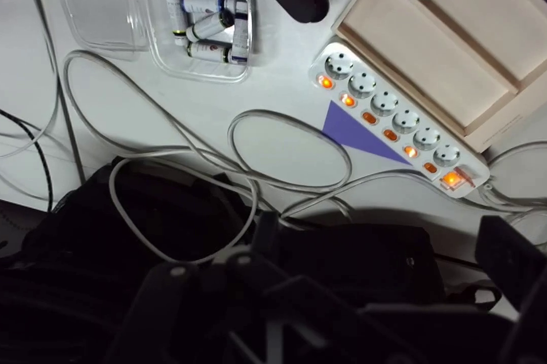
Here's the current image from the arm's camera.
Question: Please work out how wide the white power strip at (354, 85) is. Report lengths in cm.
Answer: 7.3 centimeters

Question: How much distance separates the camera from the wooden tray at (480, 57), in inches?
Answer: The camera is 19.6 inches from the wooden tray at (480, 57).

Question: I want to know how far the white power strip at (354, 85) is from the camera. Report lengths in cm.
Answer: The depth is 54.2 centimeters.

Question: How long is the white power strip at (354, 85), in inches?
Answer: I'd say 12.1 inches.

